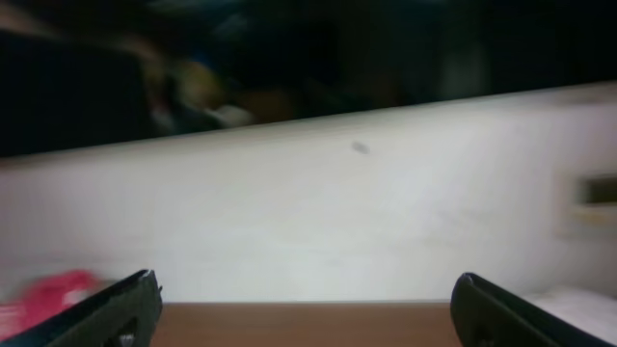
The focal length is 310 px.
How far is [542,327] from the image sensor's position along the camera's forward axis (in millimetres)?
62

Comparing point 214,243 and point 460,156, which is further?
point 214,243

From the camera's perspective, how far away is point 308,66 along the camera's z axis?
594 mm

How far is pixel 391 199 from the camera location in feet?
1.921

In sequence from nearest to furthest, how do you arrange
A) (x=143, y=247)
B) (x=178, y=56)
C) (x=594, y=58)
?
(x=594, y=58), (x=178, y=56), (x=143, y=247)

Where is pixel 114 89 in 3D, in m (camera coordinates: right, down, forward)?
(-0.421, -0.183, 0.682)

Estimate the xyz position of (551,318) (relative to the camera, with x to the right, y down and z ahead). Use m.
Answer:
(0.051, 0.031, 0.065)

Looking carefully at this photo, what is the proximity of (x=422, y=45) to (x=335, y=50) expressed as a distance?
154 mm

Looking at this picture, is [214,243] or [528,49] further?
[214,243]

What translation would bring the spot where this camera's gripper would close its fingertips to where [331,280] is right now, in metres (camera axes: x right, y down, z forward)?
(0.053, 0.187, 0.549)

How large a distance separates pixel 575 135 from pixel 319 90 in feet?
1.420

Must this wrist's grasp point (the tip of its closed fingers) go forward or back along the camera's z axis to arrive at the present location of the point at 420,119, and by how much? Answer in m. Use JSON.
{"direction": "forward", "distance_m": 0.455}

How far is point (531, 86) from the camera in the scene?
526 millimetres

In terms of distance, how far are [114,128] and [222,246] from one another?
360 mm

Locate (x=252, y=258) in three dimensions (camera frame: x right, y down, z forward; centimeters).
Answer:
(-11.5, 18.6, 67.2)

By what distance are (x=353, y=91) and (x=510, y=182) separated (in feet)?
1.046

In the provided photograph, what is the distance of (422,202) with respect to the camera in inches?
22.65

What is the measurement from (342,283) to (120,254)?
532mm

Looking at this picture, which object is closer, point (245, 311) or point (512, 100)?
point (512, 100)

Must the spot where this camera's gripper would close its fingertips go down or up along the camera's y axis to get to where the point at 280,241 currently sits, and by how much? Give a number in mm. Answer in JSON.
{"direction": "down", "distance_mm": 108}

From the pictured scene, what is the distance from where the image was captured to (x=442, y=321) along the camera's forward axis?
579 millimetres

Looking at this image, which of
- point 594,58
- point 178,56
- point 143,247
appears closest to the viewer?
point 594,58

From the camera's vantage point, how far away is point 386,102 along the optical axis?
57.7 cm

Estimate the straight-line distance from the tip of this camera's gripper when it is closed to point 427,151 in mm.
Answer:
515

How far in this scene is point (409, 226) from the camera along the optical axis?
0.589 metres

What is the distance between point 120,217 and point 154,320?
29.28 inches

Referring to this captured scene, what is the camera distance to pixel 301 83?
60.1cm
